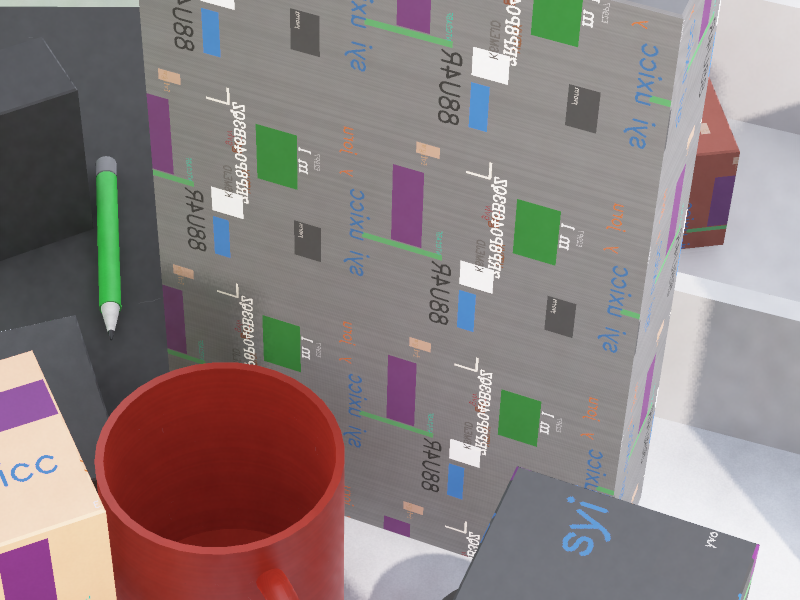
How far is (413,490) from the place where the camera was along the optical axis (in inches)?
32.70

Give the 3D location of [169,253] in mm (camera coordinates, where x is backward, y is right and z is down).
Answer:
(-790, -84, -17)

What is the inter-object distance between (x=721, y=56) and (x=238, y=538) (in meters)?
0.333

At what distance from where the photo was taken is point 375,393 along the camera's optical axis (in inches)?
31.47

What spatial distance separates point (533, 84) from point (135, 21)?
17.48 inches

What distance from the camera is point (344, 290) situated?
2.516 feet

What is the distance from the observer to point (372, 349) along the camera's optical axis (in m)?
0.783

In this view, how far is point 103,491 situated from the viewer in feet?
2.433

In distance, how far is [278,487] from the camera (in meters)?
0.824

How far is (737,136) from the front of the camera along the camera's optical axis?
1017 millimetres

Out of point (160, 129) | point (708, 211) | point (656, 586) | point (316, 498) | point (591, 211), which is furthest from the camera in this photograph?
point (708, 211)

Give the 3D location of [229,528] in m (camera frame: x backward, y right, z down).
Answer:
(-0.849, -0.067, 0.089)

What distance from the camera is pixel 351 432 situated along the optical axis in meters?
0.821

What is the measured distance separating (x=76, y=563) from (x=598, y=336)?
0.653ft

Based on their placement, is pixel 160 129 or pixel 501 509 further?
pixel 160 129

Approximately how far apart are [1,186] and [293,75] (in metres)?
0.259

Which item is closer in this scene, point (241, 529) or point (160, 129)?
point (160, 129)

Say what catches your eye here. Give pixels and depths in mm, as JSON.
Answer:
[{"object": "pen", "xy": [108, 242], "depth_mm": 951}]
